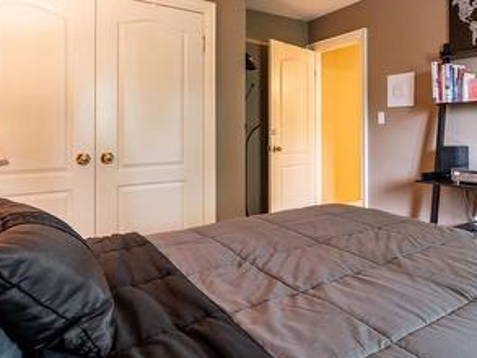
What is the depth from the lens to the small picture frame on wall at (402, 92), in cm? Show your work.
Opposite edges: (401, 72), (401, 108)
Actual span across the view ≈ 31.4 cm
Span in the image = 108 − 72 = 36 px
Focal length ≈ 360 px
Distance = focal length × actual span / span in the image = 360 × 31.4 / 36 = 314.0 cm
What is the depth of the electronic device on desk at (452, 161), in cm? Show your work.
Opposite edges: (448, 145), (448, 175)
Actual span across the view ≈ 22.5 cm
Span in the image = 175 − 145 = 30 px
Distance = focal length × actual span / span in the image = 360 × 22.5 / 30 = 270.0 cm
